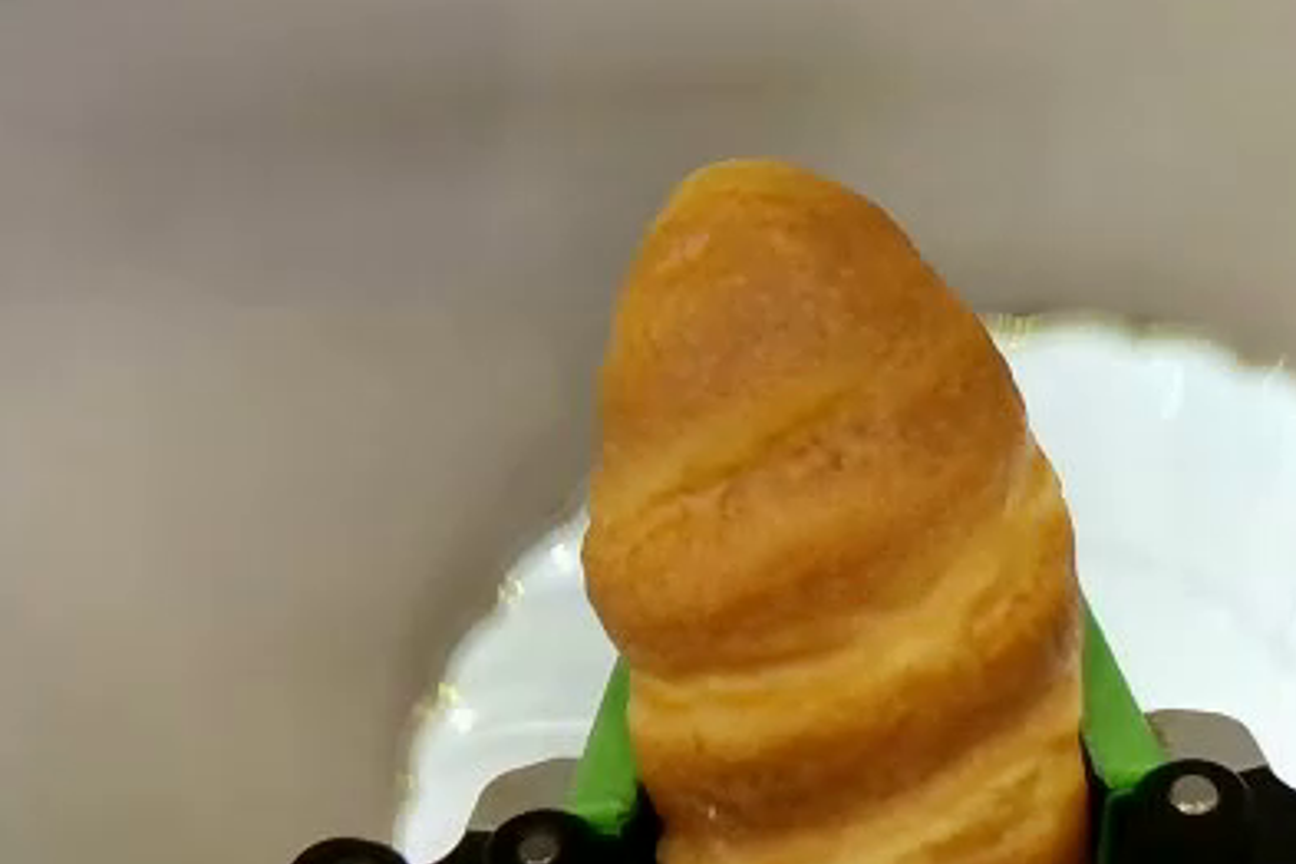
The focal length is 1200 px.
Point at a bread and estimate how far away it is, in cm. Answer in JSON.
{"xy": [832, 575], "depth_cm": 10.2}
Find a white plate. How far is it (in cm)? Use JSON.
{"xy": [1284, 578], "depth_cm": 19.6}
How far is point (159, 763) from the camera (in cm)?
20.6
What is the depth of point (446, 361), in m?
0.194
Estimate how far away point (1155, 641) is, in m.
0.198
